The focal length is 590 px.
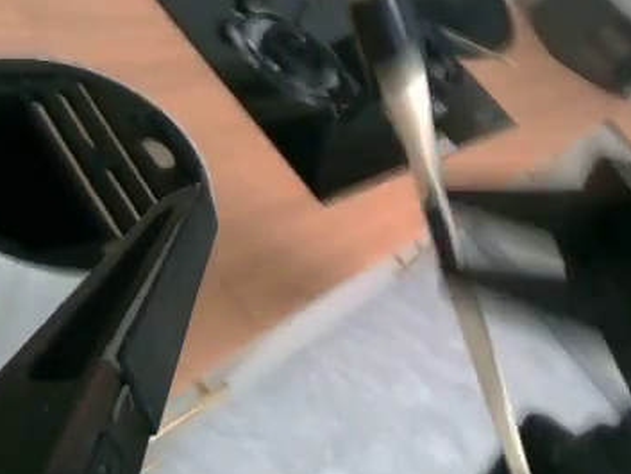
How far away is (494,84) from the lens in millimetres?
1127

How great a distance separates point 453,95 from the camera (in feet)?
3.215

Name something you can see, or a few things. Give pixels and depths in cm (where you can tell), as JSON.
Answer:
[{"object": "black cooktop", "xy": [302, 58], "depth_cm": 81.2}, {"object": "spatula", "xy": [392, 58]}]

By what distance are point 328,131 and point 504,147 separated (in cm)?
40.5

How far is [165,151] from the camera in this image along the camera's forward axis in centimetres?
30.4

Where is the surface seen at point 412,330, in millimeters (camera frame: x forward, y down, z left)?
(1820, 292, -308)

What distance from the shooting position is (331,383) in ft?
5.210

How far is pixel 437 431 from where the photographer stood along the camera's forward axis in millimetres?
1677

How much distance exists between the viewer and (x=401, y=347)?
1.770 metres

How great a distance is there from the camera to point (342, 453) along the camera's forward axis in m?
1.495

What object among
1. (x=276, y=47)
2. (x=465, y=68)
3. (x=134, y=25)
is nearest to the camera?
(x=134, y=25)

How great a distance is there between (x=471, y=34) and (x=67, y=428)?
111.7cm

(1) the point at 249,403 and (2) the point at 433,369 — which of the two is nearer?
(1) the point at 249,403

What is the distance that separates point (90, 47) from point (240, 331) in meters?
0.320

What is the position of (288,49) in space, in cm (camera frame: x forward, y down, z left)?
(80.2, -25.7, 3.4)

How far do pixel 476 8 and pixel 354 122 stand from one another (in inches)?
18.97

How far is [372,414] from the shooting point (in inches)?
63.04

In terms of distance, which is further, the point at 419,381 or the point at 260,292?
the point at 419,381
